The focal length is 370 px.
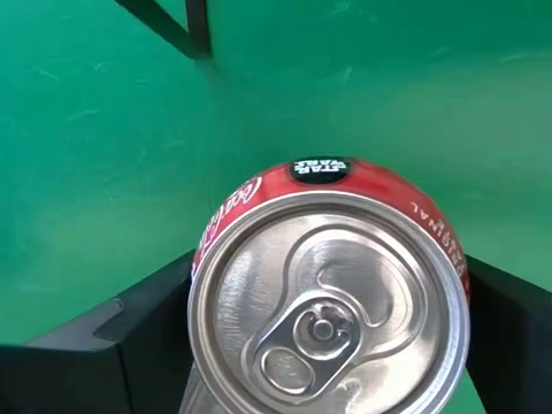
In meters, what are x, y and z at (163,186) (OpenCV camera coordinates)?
(-0.064, -0.012, 0.218)

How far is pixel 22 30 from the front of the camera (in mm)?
217

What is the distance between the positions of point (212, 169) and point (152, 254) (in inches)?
2.46

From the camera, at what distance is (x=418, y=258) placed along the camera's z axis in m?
0.071

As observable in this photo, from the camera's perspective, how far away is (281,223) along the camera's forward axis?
73 millimetres

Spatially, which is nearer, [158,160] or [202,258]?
[202,258]

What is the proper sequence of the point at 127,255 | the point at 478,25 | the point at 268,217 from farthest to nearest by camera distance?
the point at 127,255, the point at 478,25, the point at 268,217

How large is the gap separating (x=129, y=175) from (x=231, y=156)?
0.202ft

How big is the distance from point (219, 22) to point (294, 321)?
0.589 feet

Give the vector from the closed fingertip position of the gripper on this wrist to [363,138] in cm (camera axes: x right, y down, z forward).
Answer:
(3.0, -5.5, 9.0)

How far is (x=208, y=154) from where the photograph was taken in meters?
0.213

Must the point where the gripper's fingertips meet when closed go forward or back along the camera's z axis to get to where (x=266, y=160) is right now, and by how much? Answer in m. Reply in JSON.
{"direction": "forward", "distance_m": 0.100}

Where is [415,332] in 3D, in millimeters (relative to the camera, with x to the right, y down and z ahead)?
(28, 25, 72)

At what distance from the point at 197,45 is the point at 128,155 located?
7.5cm

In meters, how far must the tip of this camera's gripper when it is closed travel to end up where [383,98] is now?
0.121

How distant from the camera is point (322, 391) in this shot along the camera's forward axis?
0.075m

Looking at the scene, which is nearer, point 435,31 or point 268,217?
point 268,217

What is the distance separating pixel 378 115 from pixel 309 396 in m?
0.156

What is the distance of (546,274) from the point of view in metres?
0.196

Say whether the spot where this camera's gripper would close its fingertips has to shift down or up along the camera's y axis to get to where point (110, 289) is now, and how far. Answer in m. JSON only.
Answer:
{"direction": "down", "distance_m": 0.031}

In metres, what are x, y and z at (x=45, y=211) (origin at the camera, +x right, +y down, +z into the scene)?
(-0.137, 0.002, 0.230)

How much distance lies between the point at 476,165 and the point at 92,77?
0.217 meters

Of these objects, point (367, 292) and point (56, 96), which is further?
point (56, 96)

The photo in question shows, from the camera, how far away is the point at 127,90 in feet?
0.704

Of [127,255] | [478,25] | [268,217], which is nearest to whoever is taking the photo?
[268,217]

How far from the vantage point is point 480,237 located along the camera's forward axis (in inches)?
7.78

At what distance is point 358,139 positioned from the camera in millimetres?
199
